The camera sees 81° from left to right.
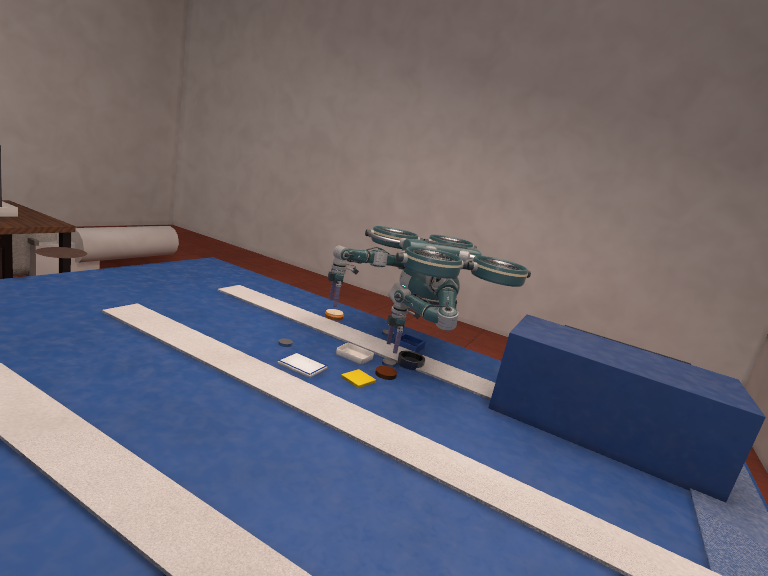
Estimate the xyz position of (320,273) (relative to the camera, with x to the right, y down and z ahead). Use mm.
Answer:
(-939, -214, 6617)

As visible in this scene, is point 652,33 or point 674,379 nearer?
point 674,379

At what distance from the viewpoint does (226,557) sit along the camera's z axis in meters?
0.89

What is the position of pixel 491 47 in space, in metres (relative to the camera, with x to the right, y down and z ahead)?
(1.218, -2.725, 5.073)

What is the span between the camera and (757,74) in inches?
159.77

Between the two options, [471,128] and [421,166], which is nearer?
[471,128]

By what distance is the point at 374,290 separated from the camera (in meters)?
6.23

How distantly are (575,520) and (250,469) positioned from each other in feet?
2.85

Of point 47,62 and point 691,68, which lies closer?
point 691,68

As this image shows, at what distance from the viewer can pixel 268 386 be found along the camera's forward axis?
155.1 centimetres

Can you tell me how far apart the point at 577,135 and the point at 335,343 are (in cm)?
404.4

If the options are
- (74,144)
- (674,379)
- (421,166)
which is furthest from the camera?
(74,144)

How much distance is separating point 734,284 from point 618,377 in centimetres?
388.4

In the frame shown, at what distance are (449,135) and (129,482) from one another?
516.2 centimetres

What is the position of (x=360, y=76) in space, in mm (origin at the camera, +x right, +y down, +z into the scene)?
(-308, -2773, 5870)

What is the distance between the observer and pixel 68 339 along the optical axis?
162.4 cm

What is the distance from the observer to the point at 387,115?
18.939ft

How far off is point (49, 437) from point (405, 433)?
96.1 cm

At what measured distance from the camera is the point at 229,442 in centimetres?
124.8

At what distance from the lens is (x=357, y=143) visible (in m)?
6.03

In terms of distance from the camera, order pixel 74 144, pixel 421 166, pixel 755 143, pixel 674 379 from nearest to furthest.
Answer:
1. pixel 674 379
2. pixel 755 143
3. pixel 421 166
4. pixel 74 144

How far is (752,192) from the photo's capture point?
4193 millimetres

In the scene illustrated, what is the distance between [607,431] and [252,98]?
6762 mm
